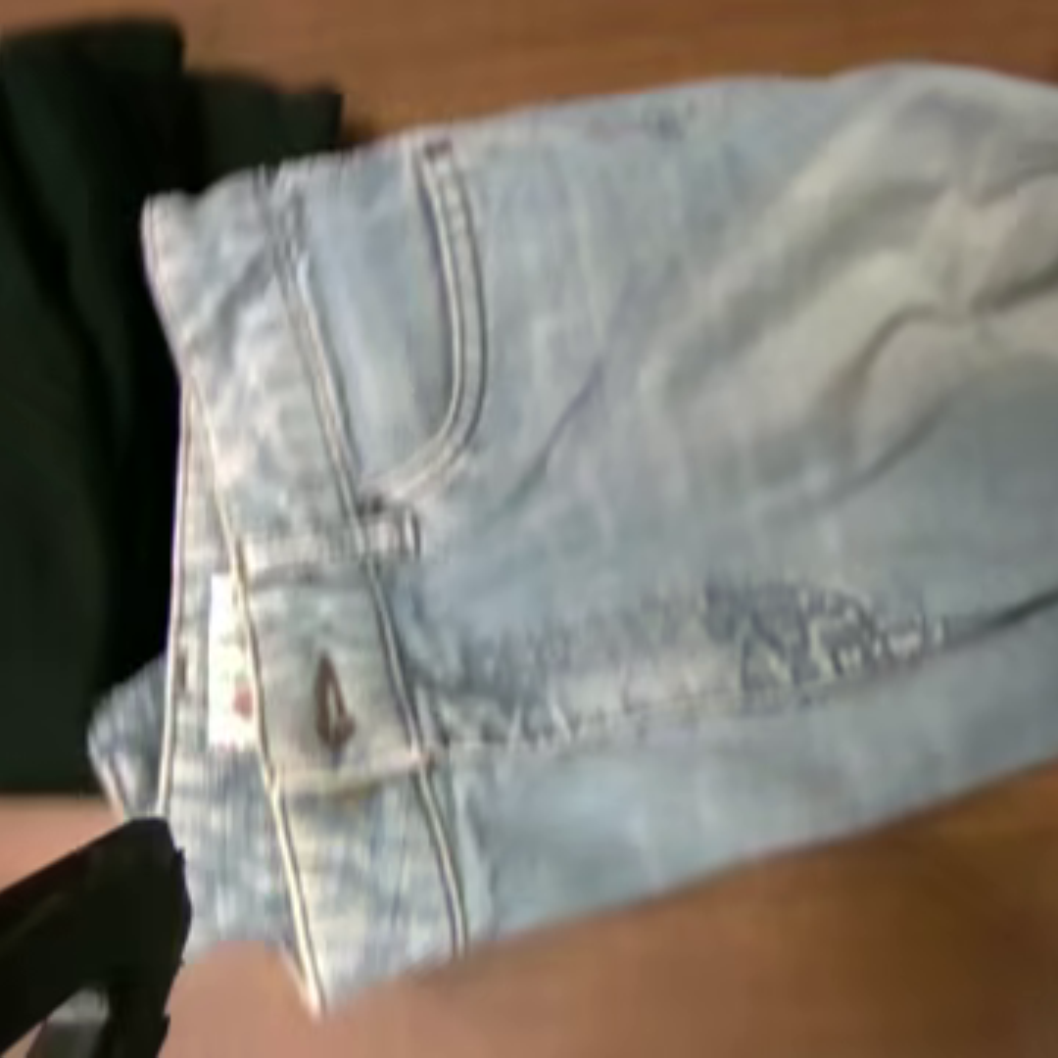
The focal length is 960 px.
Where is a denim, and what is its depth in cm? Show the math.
Position in the image: (812, 436)
Edges: (761, 79), (941, 798)
Apparent size = sqrt((941 - 761)**2 + (798 - 79)**2) = 741 px
True size ~ 22.8 cm
Depth = focal length * true size / apparent size = 960 * 22.8 / 741 = 29.5 cm
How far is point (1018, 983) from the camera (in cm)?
27.5
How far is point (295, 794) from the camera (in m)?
0.245
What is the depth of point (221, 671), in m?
0.260
